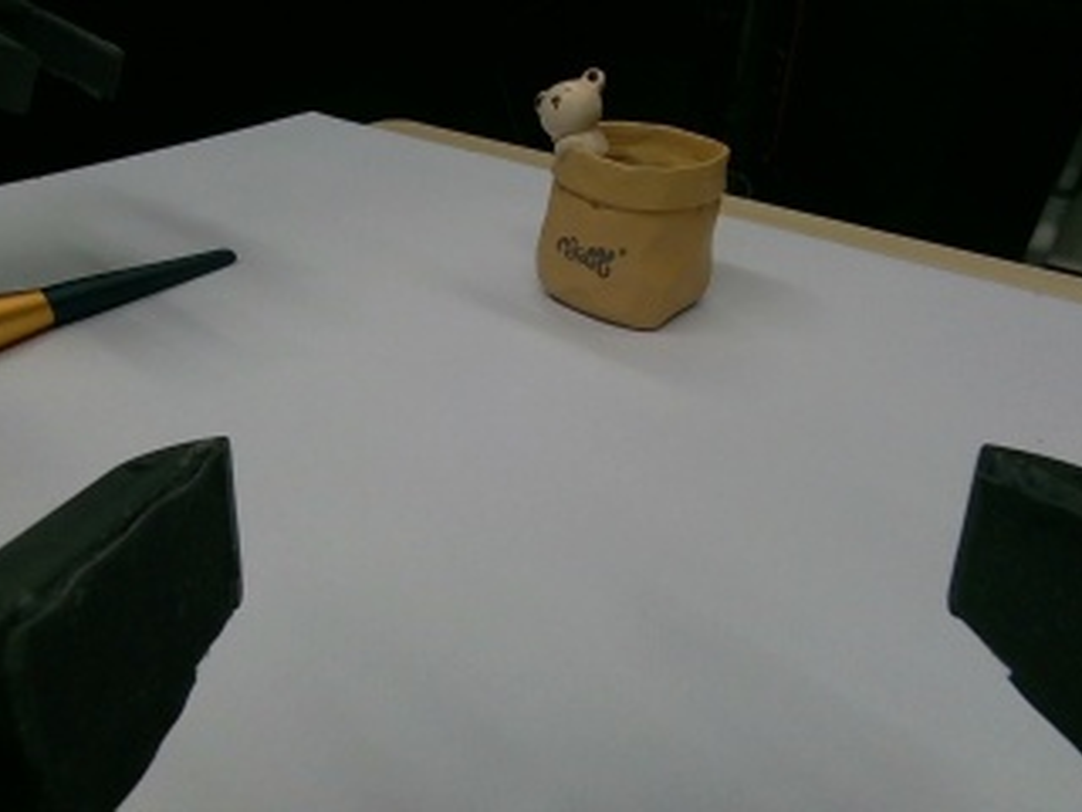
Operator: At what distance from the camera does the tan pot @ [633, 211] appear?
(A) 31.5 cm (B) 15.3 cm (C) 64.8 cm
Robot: A
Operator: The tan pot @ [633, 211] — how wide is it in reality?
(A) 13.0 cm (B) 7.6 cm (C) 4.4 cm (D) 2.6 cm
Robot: B
